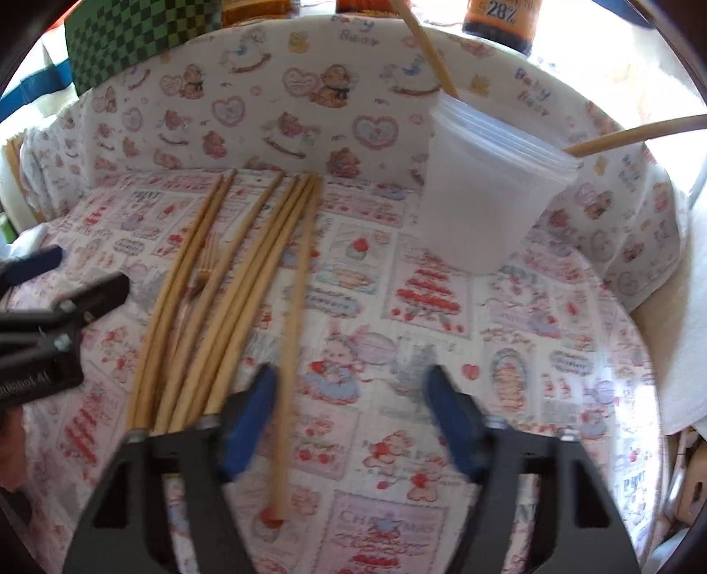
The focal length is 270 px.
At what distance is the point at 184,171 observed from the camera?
23.1 centimetres

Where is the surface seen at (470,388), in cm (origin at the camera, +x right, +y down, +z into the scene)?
(6.3, 4.8, 12.7)

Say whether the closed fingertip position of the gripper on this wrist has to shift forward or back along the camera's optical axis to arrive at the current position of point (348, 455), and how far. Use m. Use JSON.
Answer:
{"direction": "back", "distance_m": 0.023}

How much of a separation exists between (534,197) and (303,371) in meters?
0.149

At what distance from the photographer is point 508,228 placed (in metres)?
0.136

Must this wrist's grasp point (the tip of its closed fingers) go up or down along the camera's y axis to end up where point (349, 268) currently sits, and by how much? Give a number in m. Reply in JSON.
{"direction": "up", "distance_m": 0.055}

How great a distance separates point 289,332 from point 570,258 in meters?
0.251

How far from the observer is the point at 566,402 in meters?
0.121

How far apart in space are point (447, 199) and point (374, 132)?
93 mm

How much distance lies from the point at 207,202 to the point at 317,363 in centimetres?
16.6

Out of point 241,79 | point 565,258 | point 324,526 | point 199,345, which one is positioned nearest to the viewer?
point 324,526

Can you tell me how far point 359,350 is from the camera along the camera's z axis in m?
0.136

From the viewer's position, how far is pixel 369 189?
218 millimetres

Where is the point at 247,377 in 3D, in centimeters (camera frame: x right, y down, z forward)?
(-5.1, 3.9, 12.3)

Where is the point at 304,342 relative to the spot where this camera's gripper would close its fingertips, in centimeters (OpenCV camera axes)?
(-2.5, -1.3, 0.7)

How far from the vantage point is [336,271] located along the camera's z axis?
16.4 cm

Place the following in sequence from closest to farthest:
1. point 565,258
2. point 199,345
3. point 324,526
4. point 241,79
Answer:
point 324,526 < point 199,345 < point 241,79 < point 565,258

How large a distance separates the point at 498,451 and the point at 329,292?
11.9cm

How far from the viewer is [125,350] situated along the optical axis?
12.0 cm

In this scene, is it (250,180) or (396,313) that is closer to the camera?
(396,313)

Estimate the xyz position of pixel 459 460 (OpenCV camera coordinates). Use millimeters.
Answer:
(33, 50, 68)

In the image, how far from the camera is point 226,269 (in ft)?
0.519

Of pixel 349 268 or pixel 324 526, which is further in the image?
pixel 349 268

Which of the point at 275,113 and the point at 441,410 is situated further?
the point at 275,113

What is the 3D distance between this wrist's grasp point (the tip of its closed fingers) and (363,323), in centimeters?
2.8

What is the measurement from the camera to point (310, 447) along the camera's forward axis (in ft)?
0.351

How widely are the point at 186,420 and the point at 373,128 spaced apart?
229mm
